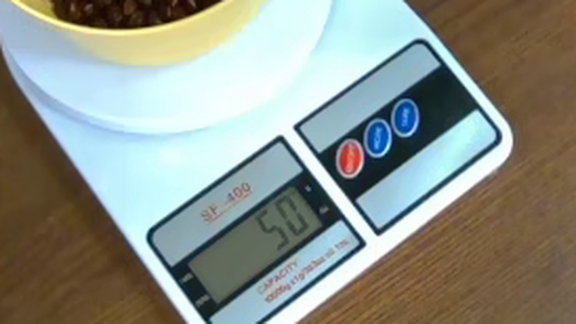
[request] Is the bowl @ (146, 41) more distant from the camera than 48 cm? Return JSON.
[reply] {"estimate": false}
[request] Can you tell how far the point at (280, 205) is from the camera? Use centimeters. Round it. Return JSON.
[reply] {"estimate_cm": 27}
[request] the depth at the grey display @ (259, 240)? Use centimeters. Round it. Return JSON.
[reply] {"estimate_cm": 27}
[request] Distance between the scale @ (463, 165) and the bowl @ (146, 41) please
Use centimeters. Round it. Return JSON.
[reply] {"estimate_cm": 13}
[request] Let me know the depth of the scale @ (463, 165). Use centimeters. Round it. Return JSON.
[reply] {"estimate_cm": 28}
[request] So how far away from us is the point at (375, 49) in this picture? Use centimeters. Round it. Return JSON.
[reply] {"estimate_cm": 29}
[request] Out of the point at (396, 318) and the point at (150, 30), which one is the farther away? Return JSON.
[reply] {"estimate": "point at (396, 318)"}
